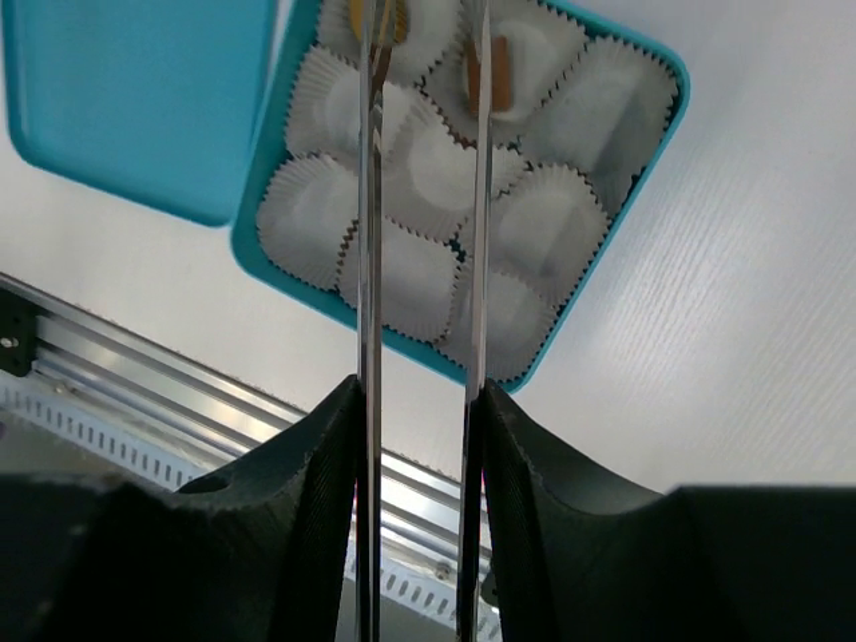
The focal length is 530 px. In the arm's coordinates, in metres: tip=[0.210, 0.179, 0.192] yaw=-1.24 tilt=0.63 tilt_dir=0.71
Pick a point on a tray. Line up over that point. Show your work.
Tray: at (272, 153)
Where the gripper would land: (496, 275)
Error right in the image ~ -0.127 m
Error up in the image ~ 0.065 m
Image right, in the arm's axes = (cos(yaw), sin(yaw)) = (cos(-1.24), sin(-1.24)) = (0.325, -0.946)
Image up, in the arm's axes = (-sin(yaw), cos(yaw)) = (0.946, 0.325)
Move = error right * image right + error up * image up = -0.127 * (0.325, -0.946) + 0.065 * (0.946, 0.325) = (0.020, 0.141) m
New position = tip + move = (0.210, 0.179) + (0.020, 0.141) = (0.230, 0.320) m
Length of the move = sqrt(0.020**2 + 0.141**2) = 0.142 m
Lined up before moving (within 0.02 m)? 0.142 >= 0.02, so no
